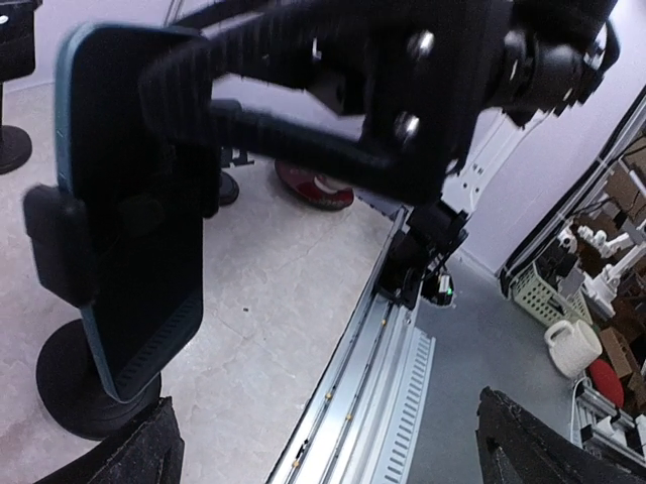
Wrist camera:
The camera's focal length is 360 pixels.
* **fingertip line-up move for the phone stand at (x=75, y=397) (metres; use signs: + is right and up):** [-0.197, -0.117]
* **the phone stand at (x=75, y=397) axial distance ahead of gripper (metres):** 0.077
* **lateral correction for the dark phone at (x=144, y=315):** left
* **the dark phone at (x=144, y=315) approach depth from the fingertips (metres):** 0.043
